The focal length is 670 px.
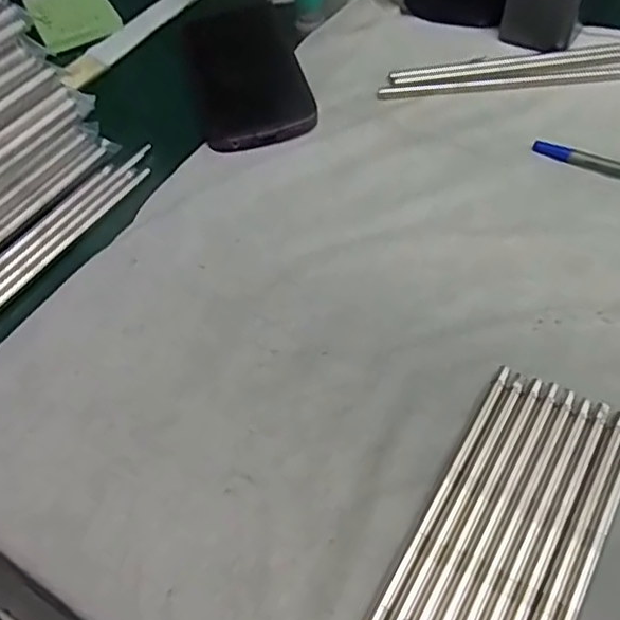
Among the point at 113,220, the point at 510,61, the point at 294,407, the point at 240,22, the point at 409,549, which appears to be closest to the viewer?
the point at 409,549

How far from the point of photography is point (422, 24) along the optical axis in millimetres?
542

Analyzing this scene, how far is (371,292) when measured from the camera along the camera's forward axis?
37.9 cm

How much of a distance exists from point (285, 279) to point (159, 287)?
2.88 inches

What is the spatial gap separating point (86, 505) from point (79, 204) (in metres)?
0.21

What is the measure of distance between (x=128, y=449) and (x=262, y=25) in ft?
1.24

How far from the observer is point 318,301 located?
0.38 meters

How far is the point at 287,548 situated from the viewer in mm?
294

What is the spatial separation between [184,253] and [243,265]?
3.7 cm

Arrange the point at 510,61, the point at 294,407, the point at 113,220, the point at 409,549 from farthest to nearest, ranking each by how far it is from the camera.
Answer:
the point at 510,61
the point at 113,220
the point at 294,407
the point at 409,549

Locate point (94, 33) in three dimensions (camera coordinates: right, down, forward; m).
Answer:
(-0.181, -0.232, 0.565)

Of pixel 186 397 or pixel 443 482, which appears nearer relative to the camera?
pixel 443 482

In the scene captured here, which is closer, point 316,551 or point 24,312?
point 316,551

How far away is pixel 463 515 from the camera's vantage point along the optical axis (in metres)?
0.29

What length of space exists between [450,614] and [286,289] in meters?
0.19

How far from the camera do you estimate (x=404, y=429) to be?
1.066 feet

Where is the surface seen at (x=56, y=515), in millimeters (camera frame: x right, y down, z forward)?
(-117, 95, 310)

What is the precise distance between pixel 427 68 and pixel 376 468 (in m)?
0.32

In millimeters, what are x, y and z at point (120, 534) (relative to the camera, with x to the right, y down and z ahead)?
(-86, 102, 303)

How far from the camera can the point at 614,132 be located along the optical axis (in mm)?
450

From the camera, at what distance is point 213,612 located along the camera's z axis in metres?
0.28

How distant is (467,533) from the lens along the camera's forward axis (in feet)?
0.95

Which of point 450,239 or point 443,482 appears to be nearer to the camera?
point 443,482
